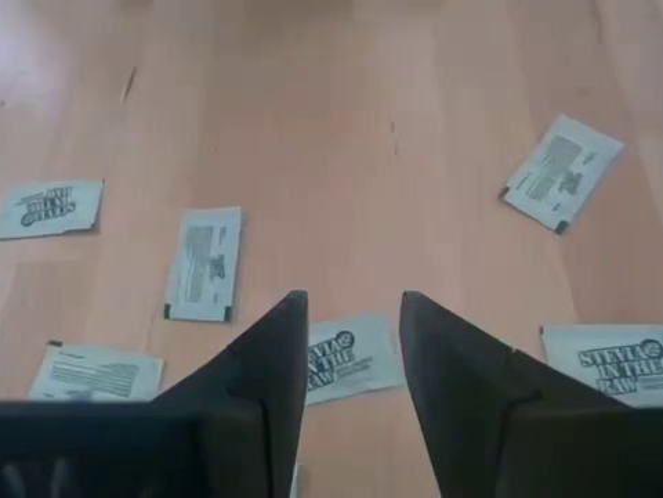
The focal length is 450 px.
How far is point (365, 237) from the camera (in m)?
0.23
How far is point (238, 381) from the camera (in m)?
0.07
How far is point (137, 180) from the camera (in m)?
0.26
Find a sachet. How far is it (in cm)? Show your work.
Pixel: (343, 357)
Edge pixels: (345, 319), (357, 394)
Apparent size = √((357 − 345)² + (394 − 319)²) = 76 px
Actual size ≈ 3.4 cm
Depth = focal length × actual size ÷ apparent size = 450 × 3.4 ÷ 76 = 20.1 cm
